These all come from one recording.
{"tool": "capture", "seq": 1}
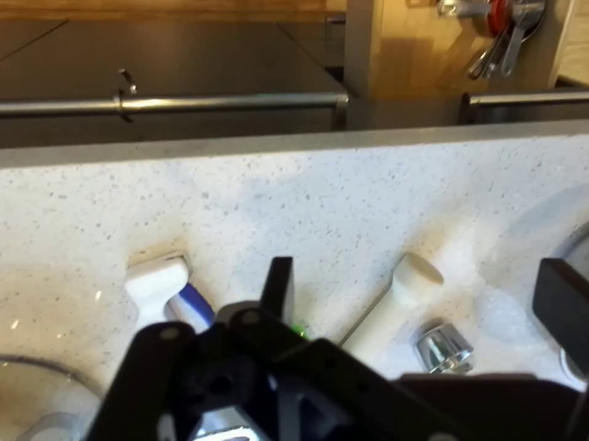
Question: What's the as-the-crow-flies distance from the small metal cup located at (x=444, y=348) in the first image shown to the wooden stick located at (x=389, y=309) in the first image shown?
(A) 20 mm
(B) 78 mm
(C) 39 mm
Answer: (B)

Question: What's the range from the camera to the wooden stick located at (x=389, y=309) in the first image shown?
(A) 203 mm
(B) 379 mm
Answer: (B)

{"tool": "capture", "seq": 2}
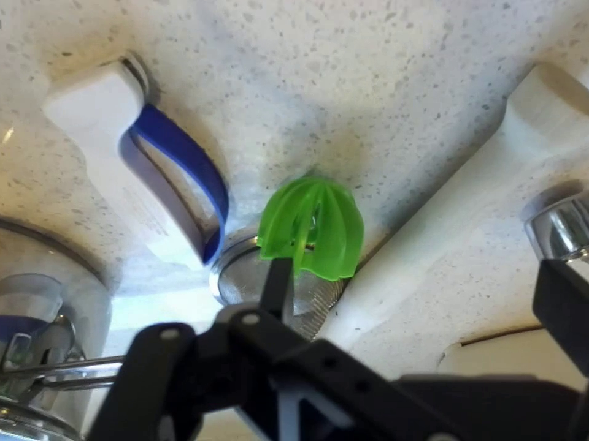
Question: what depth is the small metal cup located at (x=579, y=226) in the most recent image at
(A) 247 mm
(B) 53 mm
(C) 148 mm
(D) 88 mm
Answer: (A)

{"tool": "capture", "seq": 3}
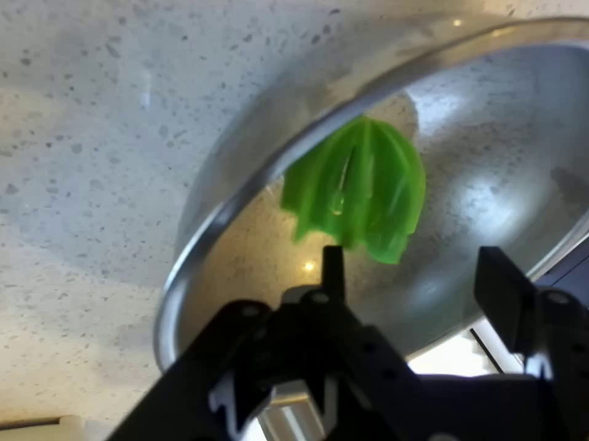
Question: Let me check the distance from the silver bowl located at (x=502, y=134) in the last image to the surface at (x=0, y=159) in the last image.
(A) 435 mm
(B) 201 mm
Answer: (B)

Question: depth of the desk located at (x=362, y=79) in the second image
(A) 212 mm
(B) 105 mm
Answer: (A)

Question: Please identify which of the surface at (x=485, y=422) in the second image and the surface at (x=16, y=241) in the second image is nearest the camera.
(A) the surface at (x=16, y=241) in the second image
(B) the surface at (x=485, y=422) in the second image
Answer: (B)

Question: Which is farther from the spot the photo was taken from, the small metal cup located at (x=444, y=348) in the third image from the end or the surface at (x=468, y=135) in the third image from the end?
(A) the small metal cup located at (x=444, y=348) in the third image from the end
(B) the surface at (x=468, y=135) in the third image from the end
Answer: (A)

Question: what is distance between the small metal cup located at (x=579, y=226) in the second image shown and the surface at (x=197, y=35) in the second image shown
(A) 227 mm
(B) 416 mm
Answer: (A)

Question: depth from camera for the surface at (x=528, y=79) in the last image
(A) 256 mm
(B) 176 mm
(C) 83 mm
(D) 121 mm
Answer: (B)

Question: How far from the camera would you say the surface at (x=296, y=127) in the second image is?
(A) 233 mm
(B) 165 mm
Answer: (A)

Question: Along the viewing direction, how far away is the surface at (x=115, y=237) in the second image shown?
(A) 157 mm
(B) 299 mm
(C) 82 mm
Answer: (B)

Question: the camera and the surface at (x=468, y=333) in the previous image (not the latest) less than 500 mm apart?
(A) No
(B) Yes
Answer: (B)

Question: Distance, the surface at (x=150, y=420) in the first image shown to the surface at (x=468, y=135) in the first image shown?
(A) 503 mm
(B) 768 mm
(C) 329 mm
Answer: (C)

